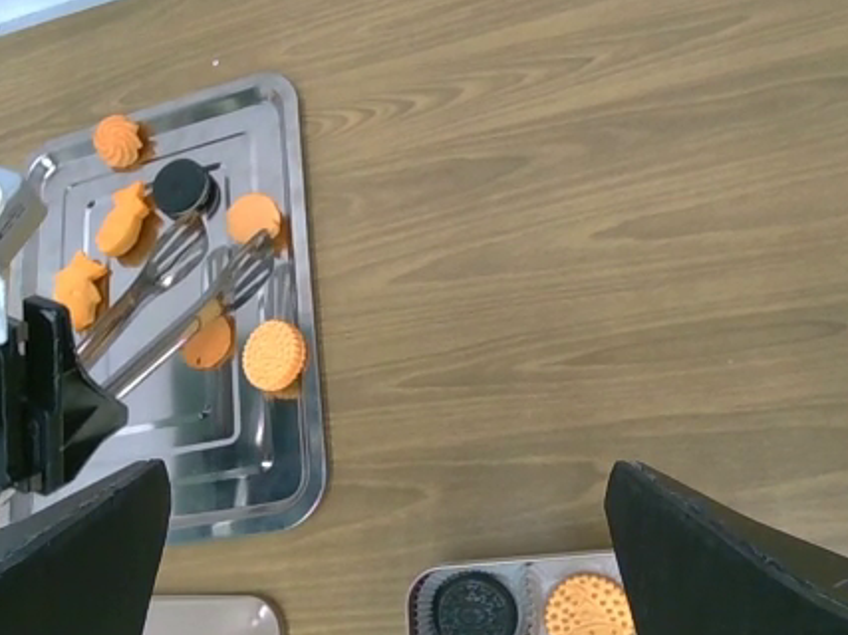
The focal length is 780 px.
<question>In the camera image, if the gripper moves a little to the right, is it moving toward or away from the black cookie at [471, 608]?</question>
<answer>Toward.</answer>
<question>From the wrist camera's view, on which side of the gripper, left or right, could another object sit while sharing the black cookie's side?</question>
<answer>Right.</answer>
